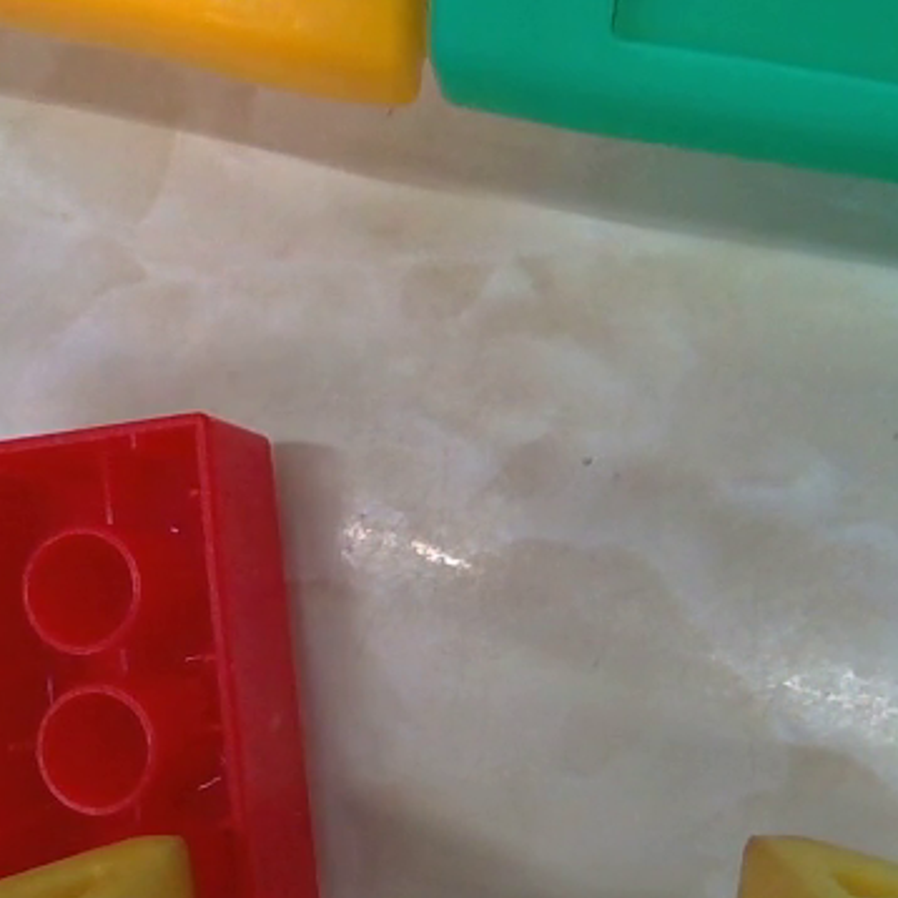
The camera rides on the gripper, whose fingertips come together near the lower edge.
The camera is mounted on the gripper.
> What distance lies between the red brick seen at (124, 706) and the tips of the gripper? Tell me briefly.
Looks like 3.9 cm.
